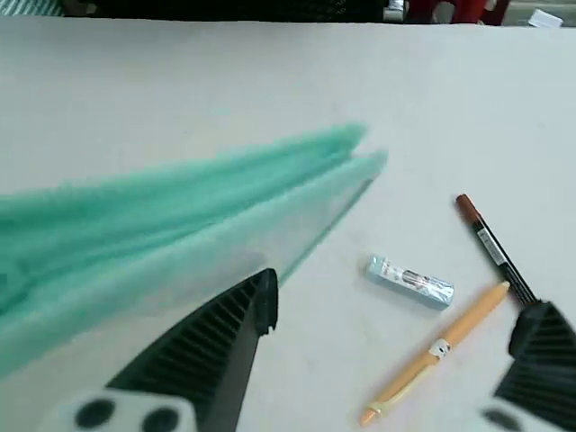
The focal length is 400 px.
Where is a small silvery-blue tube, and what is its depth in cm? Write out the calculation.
Location: (427, 290)
Edges: (368, 266), (451, 299)
Size in pixels = sqrt((451 - 368)^2 + (299 - 266)^2) = 89 px
Real size: about 5.6 cm
Depth = focal length * real size / size in pixels = 400 * 5.6 / 89 = 25.2 cm
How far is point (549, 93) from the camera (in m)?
0.37
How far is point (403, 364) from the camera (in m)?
0.26
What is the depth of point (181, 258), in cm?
28.7
